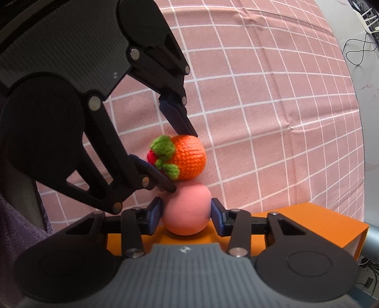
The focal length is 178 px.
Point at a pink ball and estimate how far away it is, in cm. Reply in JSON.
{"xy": [187, 211], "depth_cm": 14.5}
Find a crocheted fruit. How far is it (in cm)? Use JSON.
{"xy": [187, 158], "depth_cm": 14.7}
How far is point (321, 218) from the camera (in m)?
0.156
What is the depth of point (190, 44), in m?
0.178
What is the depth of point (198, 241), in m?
0.149
